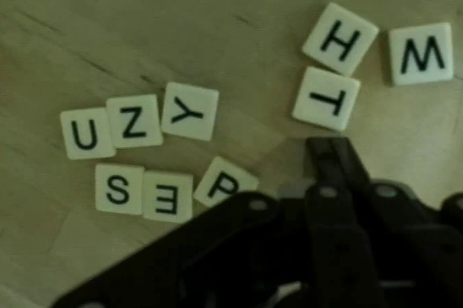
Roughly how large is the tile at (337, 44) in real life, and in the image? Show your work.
True span ≈ 1.9 cm
Opposite edges: (325, 65), (355, 14)
Apparent span = √((355 − 325)² + (65 − 14)²) = 59 px
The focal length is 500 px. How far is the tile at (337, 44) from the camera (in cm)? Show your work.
Depth = focal length × true span ÷ apparent span = 500 × 1.9 ÷ 59 = 16.1 cm
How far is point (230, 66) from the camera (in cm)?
17.6
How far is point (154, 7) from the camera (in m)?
0.176
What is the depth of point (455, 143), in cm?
17.0
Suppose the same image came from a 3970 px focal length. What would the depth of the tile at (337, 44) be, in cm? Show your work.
Depth = focal length × true span ÷ apparent span = 3970 × 1.9 ÷ 59 = 127.8 cm
